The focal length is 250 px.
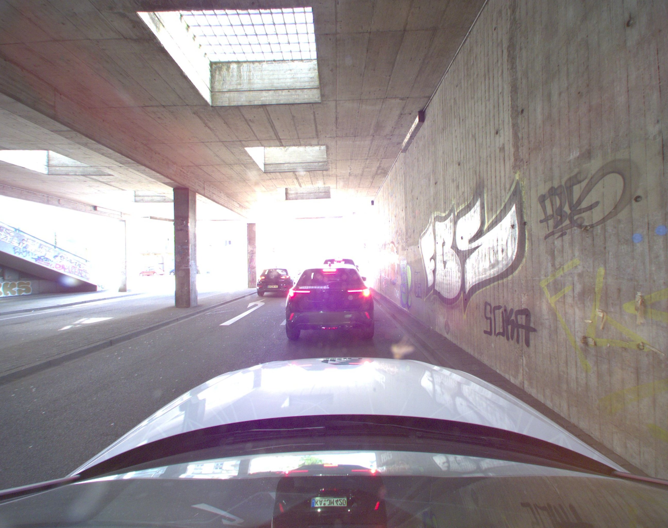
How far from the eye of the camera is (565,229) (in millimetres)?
2253

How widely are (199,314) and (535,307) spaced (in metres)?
8.27

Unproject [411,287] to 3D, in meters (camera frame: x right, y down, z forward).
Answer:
(2.03, 0.70, 6.96)

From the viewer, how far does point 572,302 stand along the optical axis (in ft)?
7.18

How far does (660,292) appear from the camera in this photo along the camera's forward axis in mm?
1590

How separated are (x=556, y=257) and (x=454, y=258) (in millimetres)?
2042

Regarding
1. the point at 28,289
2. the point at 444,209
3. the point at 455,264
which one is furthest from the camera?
the point at 28,289

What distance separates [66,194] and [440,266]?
16036mm

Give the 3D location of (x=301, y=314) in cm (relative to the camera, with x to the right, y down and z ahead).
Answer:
(-71, 95, 469)

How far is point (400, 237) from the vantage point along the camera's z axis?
810 centimetres

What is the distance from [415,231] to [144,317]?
767 cm

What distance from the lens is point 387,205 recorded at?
9.92m

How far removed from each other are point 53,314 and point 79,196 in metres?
6.13

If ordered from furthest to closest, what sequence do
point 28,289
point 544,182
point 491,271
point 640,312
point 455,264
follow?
point 28,289 → point 455,264 → point 491,271 → point 544,182 → point 640,312

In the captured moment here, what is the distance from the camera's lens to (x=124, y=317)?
22.9ft

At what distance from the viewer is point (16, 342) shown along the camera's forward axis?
16.9 ft

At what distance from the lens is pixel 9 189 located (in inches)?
398

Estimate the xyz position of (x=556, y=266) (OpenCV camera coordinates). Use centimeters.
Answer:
(204, 4, 234)

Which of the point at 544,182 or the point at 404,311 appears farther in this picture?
the point at 404,311

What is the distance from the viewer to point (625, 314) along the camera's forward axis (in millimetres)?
1762

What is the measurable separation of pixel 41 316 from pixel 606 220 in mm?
13705

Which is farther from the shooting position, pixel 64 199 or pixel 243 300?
pixel 64 199

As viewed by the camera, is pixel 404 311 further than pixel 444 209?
Yes
